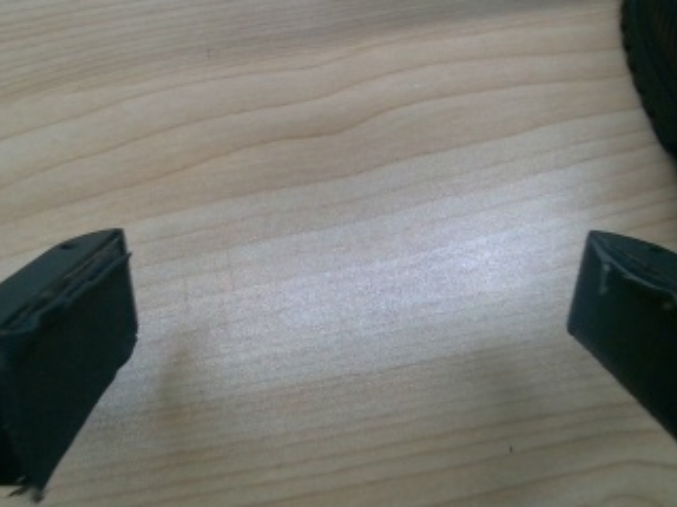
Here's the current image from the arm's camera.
What is the depth value of point <375, 258> in inches?
4.9 inches.
From the camera's viewpoint, is point <578, 415> closer in than point <377, 191>? Reply YES or NO.
YES.
What depth would a depth sensor at the camera report for point <593, 74> in inches?
6.1 inches.
Give the 3D distance separating point <204, 64> and point <661, 45>. (Unit: inches)
5.4 inches.
Looking at this photo, what's the depth of point <661, 45> in inches?
5.3 inches.
Range to point <204, 64> in inches?
5.8 inches.
I need the actual distance from point <68, 121> to point <375, 258>, not the on-screen one. (Unit: inches)
4.0 inches.
